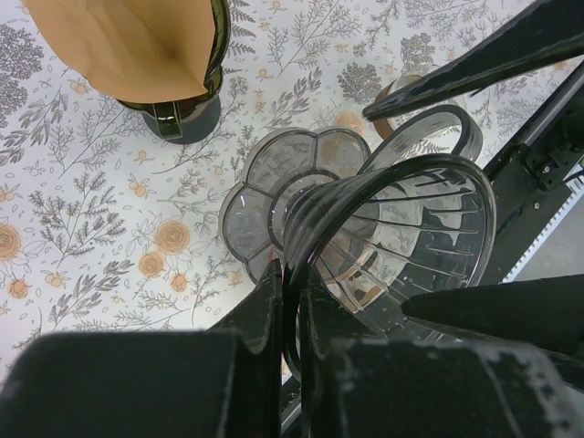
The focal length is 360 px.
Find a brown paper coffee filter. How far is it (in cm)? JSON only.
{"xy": [140, 50], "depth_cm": 24.9}
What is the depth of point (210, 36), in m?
0.197
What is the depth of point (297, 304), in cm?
9.5
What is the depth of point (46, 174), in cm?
39.9
